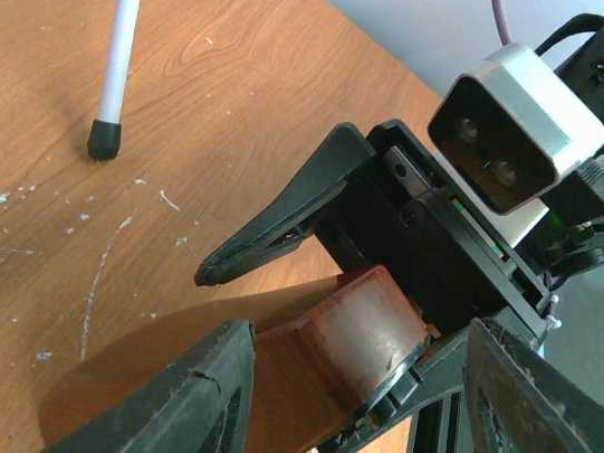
Suppose the camera were aimed squarely at the metronome at (362, 328). Which way, right or left, should it pan to center the tripod leg at (120, 39)?
Answer: left
In image terms, which way, right or left, should the gripper shift to go from the tripod leg at (120, 39) over to the metronome at (362, 328)?
Answer: right
A list sorted from nearest to farthest from the camera puts the metronome at (362, 328) before the tripod leg at (120, 39). Is that order correct or wrong?
Answer: correct
If an editor dragged the two together until they overlapped, respecting occlusion by depth, which of the metronome at (362, 328) or the tripod leg at (120, 39) would stay fully visible?
Answer: the metronome
